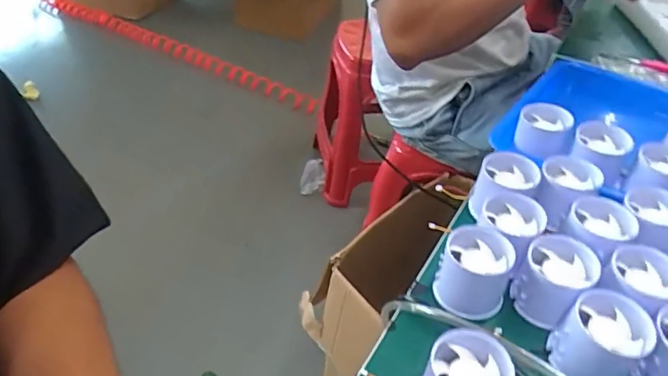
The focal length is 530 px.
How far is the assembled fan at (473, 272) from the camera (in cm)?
42.4
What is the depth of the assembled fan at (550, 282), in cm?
41.6
